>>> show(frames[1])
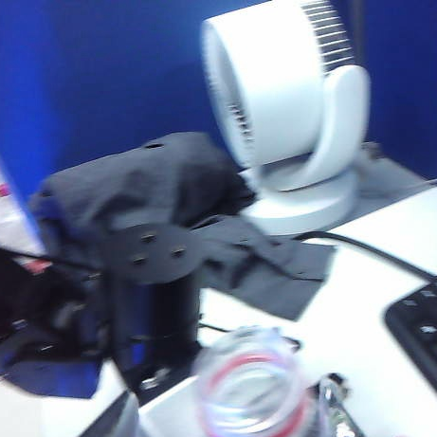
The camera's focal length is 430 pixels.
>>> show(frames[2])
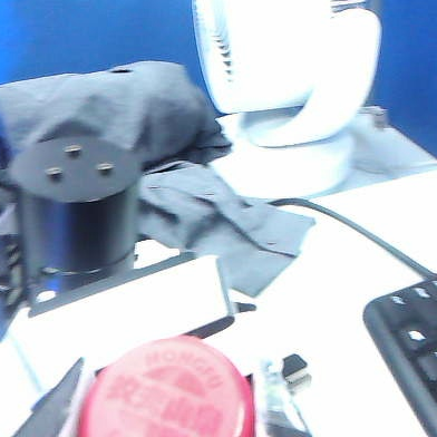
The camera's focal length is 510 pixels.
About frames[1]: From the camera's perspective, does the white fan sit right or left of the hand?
right
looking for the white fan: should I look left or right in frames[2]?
right
